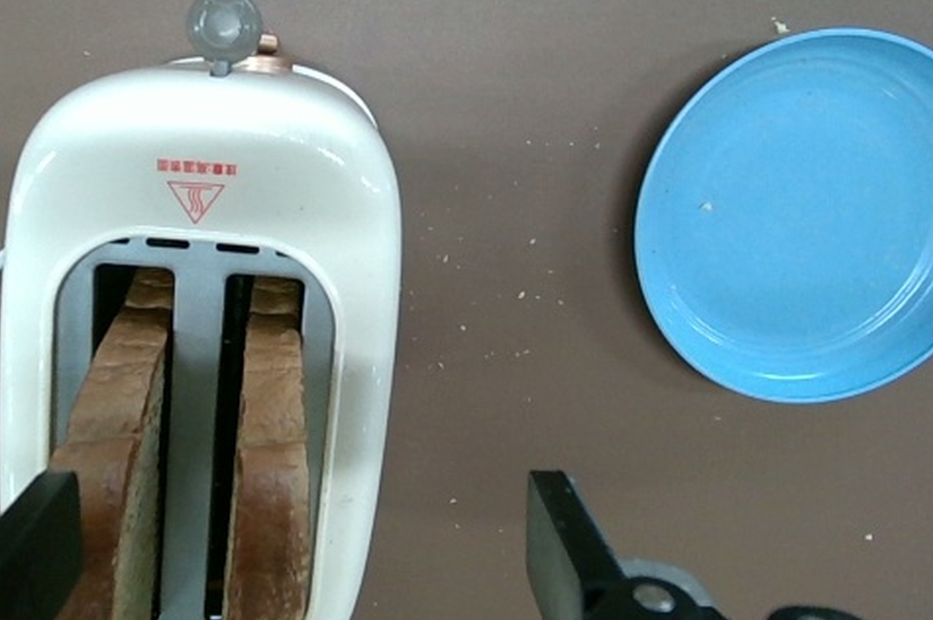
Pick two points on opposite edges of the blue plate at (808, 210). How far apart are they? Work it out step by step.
Real size ≈ 19.6 cm
Edge pixels: (805, 34), (805, 401)
Size in pixels = 401 - 34 = 367 px
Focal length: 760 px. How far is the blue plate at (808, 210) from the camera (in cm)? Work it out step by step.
Depth = focal length · real size / size in pixels = 760 · 19.6 / 367 = 40.6 cm
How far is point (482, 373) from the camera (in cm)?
42.2
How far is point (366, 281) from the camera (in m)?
0.243
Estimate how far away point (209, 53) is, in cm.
24.3
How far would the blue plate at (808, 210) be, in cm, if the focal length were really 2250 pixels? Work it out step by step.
Depth = focal length · real size / size in pixels = 2250 · 19.6 / 367 = 120.2 cm
